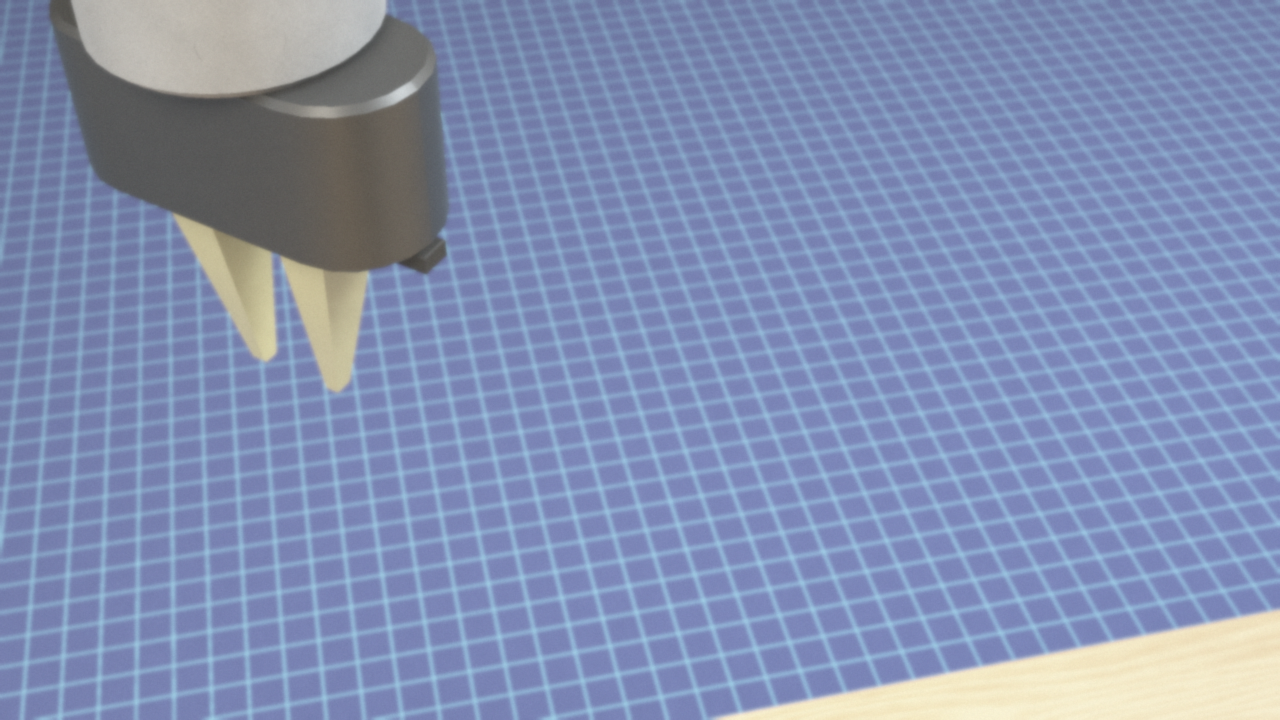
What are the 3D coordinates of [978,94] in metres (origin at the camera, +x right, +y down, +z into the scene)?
(0.462, -0.362, 2.094)

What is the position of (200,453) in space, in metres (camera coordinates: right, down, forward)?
(-0.451, 0.096, 1.575)

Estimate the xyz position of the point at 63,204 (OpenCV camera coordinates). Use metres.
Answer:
(-0.710, -0.191, 1.888)

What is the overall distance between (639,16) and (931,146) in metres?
0.503

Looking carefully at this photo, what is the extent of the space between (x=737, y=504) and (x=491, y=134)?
2.341 ft

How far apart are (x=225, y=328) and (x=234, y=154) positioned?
1.398m

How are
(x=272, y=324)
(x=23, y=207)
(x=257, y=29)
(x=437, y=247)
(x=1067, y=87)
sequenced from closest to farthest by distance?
(x=257, y=29) < (x=437, y=247) < (x=272, y=324) < (x=23, y=207) < (x=1067, y=87)

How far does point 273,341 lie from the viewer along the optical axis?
18.13 inches

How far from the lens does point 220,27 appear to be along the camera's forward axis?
33.9 cm

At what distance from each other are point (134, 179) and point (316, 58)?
7.6 cm

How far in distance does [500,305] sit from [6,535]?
576mm

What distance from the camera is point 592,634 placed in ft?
4.624

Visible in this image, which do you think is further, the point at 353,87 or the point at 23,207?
the point at 23,207

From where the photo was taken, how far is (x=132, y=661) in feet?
4.534

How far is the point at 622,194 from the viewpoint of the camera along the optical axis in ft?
6.283

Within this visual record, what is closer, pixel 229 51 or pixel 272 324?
pixel 229 51

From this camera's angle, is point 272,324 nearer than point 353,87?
No

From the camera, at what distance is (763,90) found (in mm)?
2096

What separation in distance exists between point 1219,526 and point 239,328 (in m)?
1.279

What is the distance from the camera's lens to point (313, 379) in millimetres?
1659

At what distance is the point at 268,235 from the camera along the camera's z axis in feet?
1.260

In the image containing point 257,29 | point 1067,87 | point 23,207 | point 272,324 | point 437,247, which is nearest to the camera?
point 257,29

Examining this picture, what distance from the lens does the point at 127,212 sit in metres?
1.877
